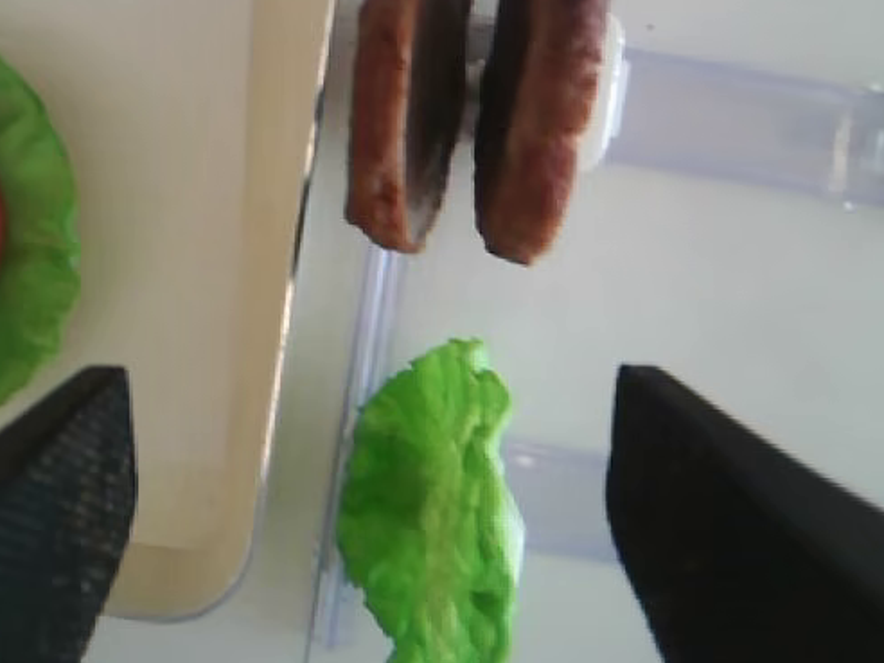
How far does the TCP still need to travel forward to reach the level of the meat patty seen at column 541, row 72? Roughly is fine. 69 mm.
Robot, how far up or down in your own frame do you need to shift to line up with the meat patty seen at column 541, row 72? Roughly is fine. 36 mm up.
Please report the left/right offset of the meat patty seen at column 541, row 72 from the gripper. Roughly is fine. 34 mm right.
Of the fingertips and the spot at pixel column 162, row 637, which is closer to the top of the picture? The fingertips.
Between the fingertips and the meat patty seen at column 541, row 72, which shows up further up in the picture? The meat patty seen at column 541, row 72.
